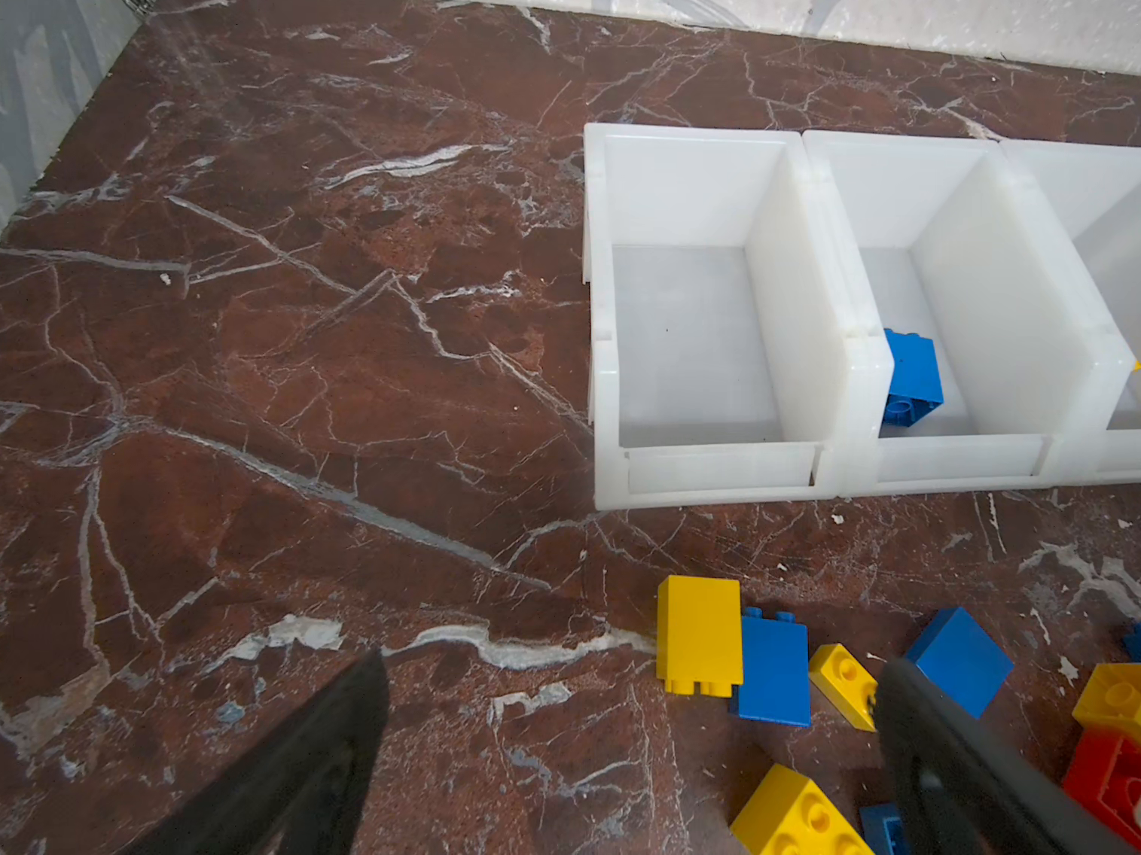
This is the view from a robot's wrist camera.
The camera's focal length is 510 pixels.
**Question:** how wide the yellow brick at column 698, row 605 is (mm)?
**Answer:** Close to 36 mm.

